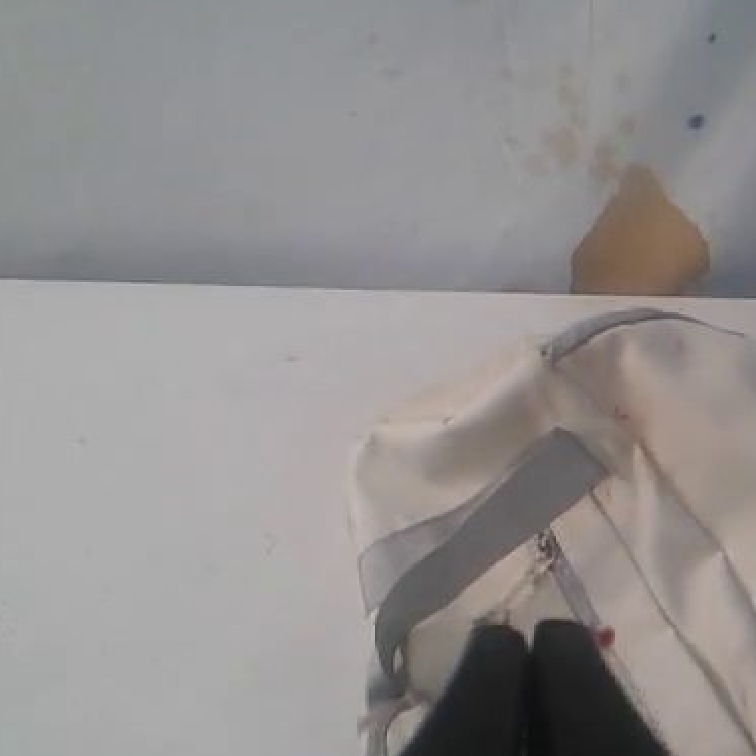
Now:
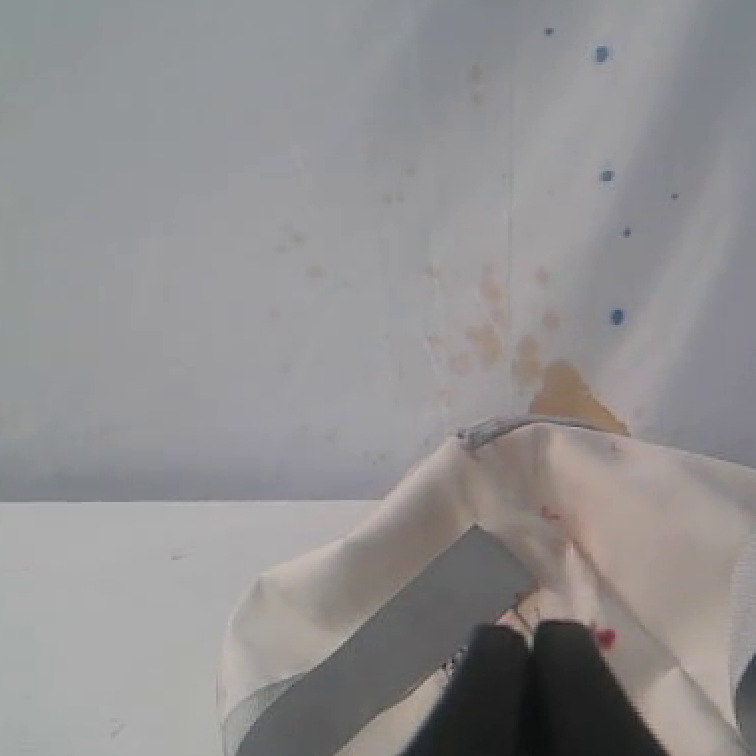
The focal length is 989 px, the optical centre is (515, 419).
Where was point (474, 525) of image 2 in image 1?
[556, 426]
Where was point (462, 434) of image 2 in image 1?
[545, 349]
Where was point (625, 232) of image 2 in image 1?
[711, 38]
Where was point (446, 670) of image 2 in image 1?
[534, 541]
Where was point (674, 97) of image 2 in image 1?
out of view
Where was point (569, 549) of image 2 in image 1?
[636, 448]
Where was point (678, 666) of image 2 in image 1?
[721, 551]
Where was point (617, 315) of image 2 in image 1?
[697, 120]
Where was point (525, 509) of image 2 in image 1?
[599, 410]
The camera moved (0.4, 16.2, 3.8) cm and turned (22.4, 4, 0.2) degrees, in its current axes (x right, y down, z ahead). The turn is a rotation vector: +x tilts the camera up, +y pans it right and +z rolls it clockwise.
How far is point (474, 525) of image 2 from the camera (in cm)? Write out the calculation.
Same point in image 1: (556, 426)
Lens distortion: small
With the camera's turn undone = (556, 426) rotated by (-22.4, -4, -0.2) degrees = (487, 835)
Disparity in y = 835 - 525 = 310 px
Pixels from centre = 835 - 419 = 416 px
Depth = (focal length * move down - pixels from centre * move ahead) / disparity = (989 * 16.2 - 416 * 3.8) / 310 = (16021.8 - 1580.8) / 310 = 14441 / 310 = 46.6 cm
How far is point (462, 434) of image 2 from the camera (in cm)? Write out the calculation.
Same point in image 1: (545, 349)
Lens distortion: small
With the camera's turn undone = (545, 349) rotated by (-22.4, -4, -0.2) degrees = (475, 747)
Disparity in y = 747 - 434 = 313 px
Pixels from centre = 747 - 419 = 328 px
Depth = (focal length * move down - pixels from centre * move ahead) / disparity = (989 * 16.2 - 328 * 3.8) / 313 = (16021.8 - 1246.4) / 313 = 14775.4 / 313 = 47.2 cm
